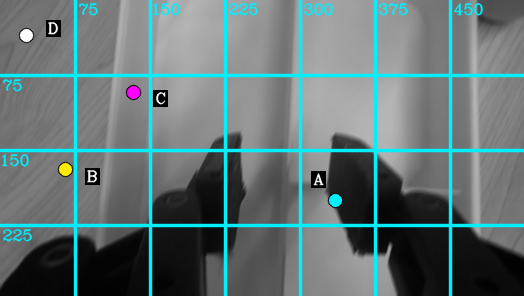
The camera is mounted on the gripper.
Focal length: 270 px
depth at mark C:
14 centimeters
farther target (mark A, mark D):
mark D
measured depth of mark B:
15 centimeters
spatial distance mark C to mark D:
8 centimeters
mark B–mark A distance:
15 centimeters
